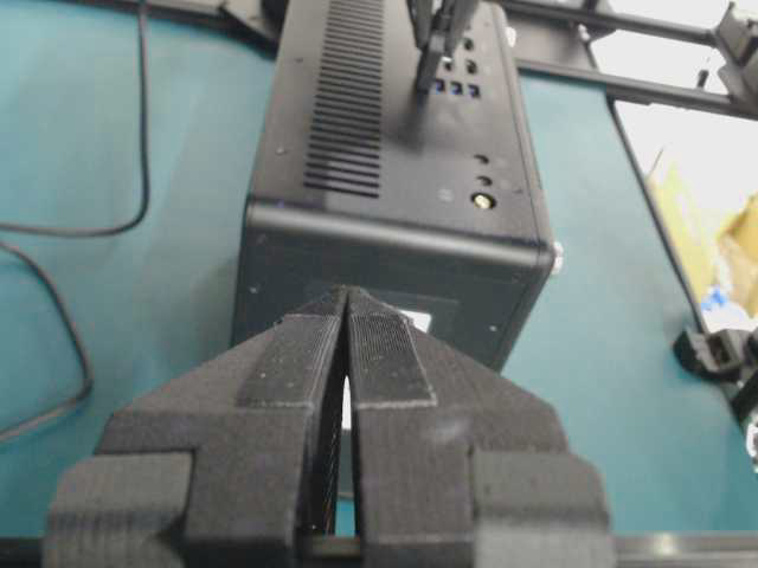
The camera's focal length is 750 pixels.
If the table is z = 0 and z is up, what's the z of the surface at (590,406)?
roughly 0.0 centimeters
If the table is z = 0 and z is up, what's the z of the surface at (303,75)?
roughly 19.5 centimeters
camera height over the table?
roughly 37.4 centimeters
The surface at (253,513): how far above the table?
roughly 31.4 centimeters
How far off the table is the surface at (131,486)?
roughly 31.1 centimeters
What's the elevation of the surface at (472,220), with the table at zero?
roughly 19.5 centimeters
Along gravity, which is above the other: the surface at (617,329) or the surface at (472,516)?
the surface at (472,516)
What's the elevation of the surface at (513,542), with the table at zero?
roughly 31.9 centimeters
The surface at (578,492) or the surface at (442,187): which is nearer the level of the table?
the surface at (442,187)
